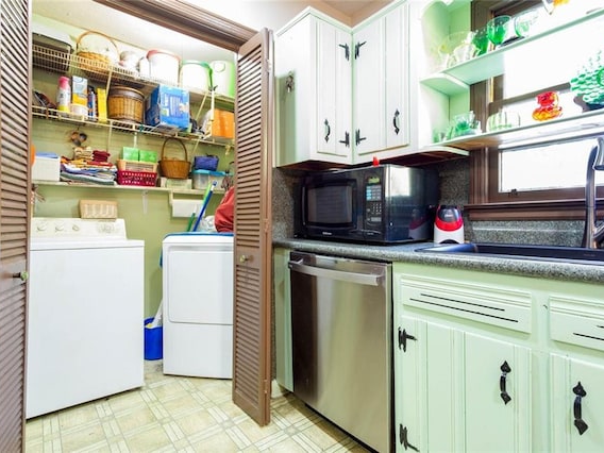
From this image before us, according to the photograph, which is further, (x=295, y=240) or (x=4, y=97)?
(x=295, y=240)

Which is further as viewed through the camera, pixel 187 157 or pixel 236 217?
pixel 187 157

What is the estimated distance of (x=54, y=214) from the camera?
237 centimetres

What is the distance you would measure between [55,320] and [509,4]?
112 inches

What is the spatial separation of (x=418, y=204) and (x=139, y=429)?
1.80 metres

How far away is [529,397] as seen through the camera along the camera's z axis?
0.99 m

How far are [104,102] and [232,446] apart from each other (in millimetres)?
2427

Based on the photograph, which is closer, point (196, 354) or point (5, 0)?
point (5, 0)

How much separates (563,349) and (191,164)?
283 cm

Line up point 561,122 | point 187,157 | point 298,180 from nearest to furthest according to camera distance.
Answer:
point 561,122 → point 298,180 → point 187,157

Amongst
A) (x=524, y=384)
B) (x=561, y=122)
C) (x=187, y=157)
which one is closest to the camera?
(x=524, y=384)

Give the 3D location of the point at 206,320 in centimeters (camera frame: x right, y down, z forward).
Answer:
(-63, 62, 218)

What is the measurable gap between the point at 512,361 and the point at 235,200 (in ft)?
4.75

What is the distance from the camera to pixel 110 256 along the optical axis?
1.88 metres

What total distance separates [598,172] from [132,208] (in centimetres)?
293

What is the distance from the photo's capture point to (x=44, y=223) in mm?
2215

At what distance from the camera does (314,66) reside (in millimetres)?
1789

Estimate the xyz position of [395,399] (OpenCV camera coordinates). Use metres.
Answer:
(0.37, 0.70, 1.35)

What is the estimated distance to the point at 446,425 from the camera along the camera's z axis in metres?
1.18

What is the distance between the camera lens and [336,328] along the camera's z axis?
1.55 meters

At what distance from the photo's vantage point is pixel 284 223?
205cm

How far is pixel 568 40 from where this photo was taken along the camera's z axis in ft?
4.88

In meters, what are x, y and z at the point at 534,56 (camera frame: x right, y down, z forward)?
(1.09, -0.80, 1.59)
